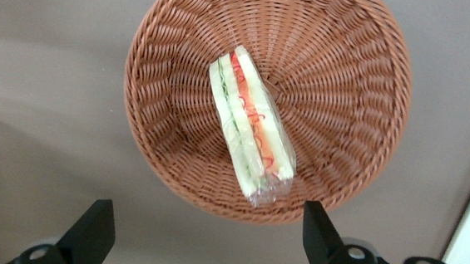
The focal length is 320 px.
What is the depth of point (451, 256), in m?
0.43
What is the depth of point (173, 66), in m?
0.37
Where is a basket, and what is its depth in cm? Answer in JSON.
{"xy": [333, 23], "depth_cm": 34.8}
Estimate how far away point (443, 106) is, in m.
0.38
